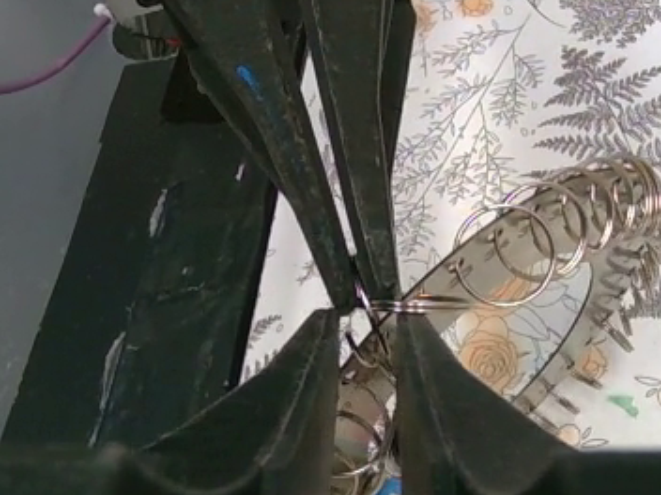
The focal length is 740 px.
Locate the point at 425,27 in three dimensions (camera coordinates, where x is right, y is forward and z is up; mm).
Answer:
(54, 417, 127)

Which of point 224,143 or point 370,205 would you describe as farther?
point 224,143

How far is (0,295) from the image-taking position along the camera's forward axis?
43.1 centimetres

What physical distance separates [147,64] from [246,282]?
0.633 ft

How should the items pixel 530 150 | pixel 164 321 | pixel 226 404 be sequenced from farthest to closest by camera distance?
pixel 164 321 → pixel 530 150 → pixel 226 404

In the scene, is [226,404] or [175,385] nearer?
[226,404]

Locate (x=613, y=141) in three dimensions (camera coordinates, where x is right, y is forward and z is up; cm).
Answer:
(13.4, 34.2, 5.0)

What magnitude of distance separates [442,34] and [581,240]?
0.267 m

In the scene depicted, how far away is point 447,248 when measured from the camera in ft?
1.131

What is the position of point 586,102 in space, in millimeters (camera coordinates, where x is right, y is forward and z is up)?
(127, 357, 72)

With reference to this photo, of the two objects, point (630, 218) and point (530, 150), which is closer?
point (630, 218)

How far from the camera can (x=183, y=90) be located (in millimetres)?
457

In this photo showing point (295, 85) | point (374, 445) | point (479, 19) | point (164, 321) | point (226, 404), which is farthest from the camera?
point (479, 19)

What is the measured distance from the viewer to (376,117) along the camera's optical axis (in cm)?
13.1

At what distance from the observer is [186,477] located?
0.041 m

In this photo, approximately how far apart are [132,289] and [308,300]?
0.104 meters

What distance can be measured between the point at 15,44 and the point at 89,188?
0.181 meters

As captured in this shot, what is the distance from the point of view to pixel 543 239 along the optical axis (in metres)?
0.164

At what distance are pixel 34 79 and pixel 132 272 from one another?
0.183m

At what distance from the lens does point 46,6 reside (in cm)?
56.6

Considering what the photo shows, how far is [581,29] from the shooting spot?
1.247 ft

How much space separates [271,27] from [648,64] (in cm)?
29.0

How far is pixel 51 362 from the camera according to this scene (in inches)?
15.43
